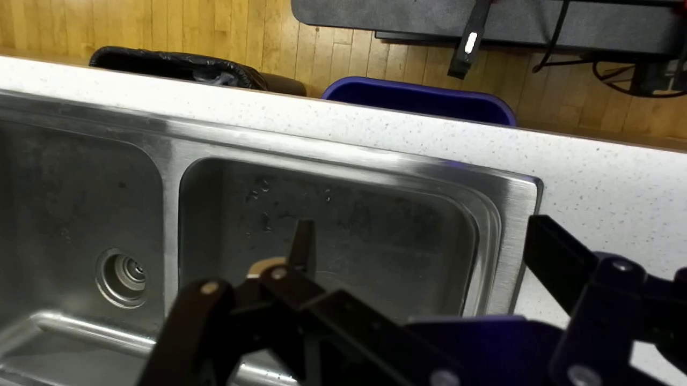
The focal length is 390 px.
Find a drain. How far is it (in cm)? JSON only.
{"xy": [120, 272], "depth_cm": 71.3}
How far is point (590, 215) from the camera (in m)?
0.384
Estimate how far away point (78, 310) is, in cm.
73.3
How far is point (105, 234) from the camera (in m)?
0.673
